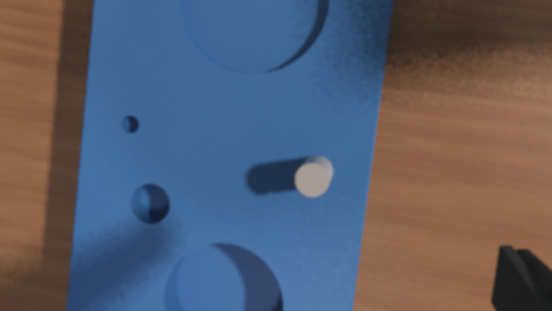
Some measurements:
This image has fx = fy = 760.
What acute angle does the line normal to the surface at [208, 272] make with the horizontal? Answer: 90°.
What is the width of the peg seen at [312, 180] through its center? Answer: 8 mm.
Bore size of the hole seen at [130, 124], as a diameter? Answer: 5 mm.
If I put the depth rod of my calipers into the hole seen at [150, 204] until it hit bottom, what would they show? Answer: 9 mm.
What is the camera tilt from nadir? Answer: 10°.
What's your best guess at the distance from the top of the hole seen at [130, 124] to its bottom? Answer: 4 mm.
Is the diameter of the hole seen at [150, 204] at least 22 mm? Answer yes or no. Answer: No.
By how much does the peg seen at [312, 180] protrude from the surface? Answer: 16 mm.
